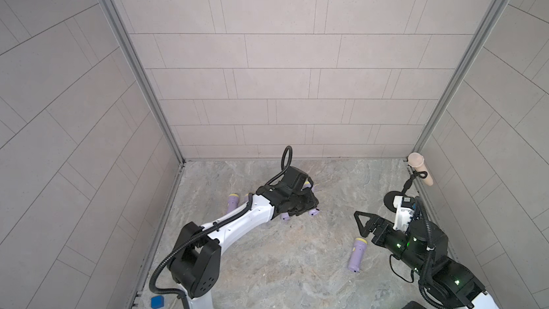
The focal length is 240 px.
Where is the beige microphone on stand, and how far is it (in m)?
(416, 160), 0.823 m
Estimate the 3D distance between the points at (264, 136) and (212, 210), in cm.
41.4
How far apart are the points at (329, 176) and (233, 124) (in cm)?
50.5
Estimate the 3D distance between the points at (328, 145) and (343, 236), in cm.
45.8
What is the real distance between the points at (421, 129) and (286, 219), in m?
0.739
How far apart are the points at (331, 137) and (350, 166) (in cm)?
16.8
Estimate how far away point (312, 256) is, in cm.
89.7
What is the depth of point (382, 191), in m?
1.091
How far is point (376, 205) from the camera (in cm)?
105.0
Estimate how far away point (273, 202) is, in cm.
59.6
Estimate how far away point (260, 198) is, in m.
0.600
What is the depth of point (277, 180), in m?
1.129
